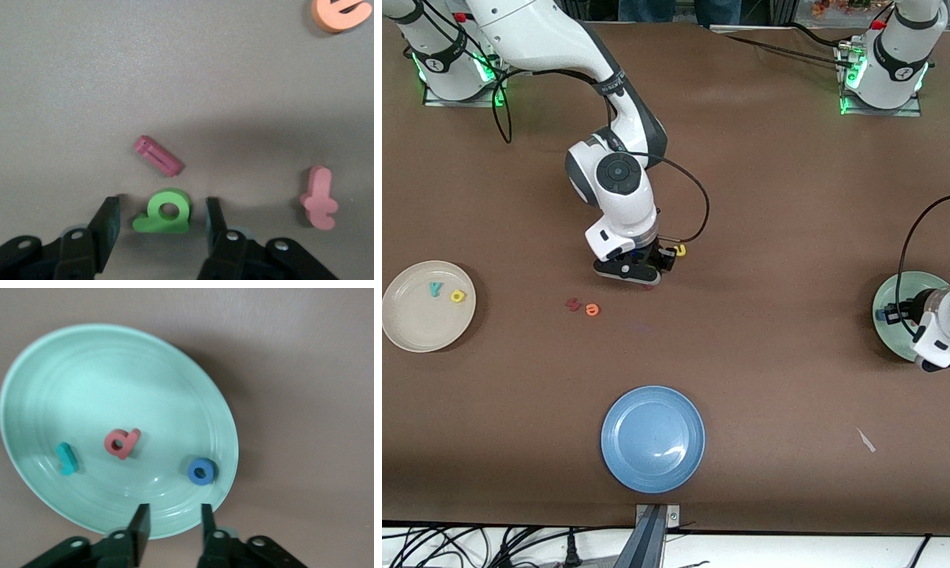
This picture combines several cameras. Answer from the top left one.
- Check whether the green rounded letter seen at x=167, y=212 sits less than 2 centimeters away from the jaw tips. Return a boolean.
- True
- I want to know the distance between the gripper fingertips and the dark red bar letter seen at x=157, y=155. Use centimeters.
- Approx. 4.0 centimeters.
